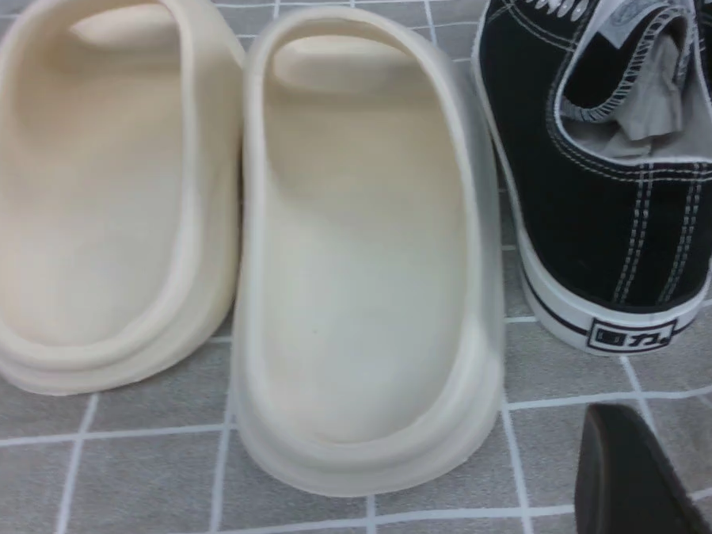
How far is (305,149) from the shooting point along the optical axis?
0.306 metres

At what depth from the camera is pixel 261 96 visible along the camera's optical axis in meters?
0.295

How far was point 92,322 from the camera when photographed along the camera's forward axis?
0.806 feet

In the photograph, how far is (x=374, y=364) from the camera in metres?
0.236

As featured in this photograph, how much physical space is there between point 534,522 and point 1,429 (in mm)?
166

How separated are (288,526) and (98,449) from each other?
65 millimetres

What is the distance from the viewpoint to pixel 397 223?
0.277 meters

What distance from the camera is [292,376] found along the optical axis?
234 millimetres

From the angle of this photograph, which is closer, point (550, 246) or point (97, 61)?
point (550, 246)

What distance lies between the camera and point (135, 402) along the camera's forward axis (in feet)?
0.786

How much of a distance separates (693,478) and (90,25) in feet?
0.984

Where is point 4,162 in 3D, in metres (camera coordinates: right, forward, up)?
(-0.141, 0.305, 0.042)

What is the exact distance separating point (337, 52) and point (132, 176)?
0.331 feet

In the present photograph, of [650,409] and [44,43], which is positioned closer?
[650,409]

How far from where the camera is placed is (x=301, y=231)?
0.278m

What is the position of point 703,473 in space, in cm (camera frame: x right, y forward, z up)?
(11.1, 22.1, -6.6)

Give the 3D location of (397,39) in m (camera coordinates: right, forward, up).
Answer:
(0.016, 0.279, 0.088)

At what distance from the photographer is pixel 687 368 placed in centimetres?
25.1

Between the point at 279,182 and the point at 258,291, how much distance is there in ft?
0.192

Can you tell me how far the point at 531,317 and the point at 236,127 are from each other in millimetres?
136

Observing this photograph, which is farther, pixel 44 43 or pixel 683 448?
pixel 44 43
